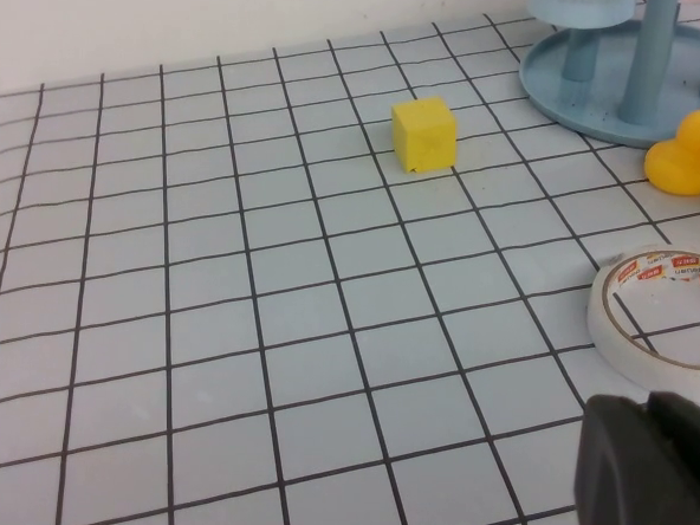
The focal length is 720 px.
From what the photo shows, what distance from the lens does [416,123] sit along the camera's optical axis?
47.8 centimetres

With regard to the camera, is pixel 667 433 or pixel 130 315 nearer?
pixel 667 433

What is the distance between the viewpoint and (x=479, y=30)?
663mm

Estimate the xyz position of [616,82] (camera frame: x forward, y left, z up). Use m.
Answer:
(0.573, -0.212, 0.144)

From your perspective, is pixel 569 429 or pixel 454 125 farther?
pixel 454 125

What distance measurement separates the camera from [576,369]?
1.192 ft

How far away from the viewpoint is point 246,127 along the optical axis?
1.833ft

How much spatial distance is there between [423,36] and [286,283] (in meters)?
0.339

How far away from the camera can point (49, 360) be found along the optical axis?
15.37 inches

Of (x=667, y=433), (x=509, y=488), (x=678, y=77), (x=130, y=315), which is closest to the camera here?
(x=667, y=433)

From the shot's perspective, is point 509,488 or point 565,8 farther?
point 565,8

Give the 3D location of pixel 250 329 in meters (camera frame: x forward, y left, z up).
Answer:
(0.398, 0.055, -0.037)

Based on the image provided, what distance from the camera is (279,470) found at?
331mm

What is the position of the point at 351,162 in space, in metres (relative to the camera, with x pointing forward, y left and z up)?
(0.515, -0.001, 0.072)

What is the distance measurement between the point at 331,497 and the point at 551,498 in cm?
9.6

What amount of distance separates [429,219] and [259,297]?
0.123m

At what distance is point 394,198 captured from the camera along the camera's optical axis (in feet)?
1.577

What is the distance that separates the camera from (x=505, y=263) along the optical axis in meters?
0.426

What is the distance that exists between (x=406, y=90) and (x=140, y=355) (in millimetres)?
317

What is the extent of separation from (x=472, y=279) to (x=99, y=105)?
1.166 feet

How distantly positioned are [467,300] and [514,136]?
177 mm

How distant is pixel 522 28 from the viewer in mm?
660

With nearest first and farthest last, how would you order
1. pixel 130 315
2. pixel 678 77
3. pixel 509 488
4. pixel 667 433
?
pixel 667 433 < pixel 509 488 < pixel 130 315 < pixel 678 77
